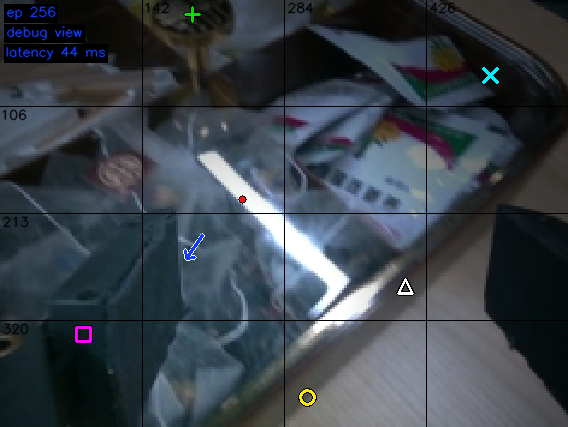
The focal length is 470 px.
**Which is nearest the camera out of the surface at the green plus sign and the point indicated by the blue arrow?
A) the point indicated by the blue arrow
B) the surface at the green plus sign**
A

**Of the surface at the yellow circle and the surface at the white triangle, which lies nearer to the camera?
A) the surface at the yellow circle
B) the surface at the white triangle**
B

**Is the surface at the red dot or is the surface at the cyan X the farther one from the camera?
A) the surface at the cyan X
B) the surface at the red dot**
A

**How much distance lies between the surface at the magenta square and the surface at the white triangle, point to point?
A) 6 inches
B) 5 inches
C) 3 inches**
B

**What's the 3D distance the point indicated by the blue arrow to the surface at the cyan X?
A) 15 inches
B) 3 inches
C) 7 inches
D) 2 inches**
C

